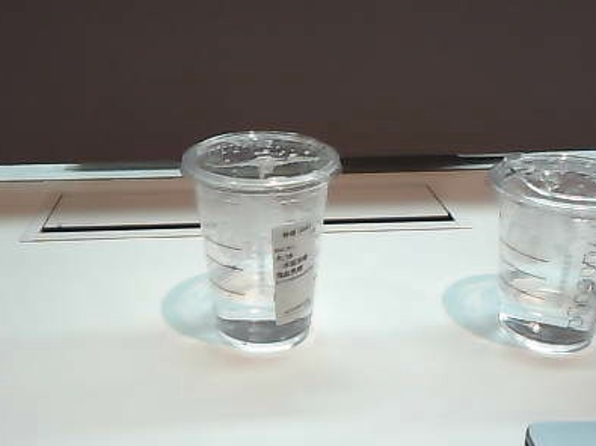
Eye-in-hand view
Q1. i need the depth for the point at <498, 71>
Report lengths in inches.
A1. around 28 in

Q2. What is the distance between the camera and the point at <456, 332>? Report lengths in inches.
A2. around 18 in

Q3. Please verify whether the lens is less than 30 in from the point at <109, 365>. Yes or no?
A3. yes

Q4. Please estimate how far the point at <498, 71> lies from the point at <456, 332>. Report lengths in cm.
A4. around 36 cm

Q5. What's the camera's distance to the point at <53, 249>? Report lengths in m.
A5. around 0.58 m

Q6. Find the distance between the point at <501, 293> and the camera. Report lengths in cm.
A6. around 46 cm

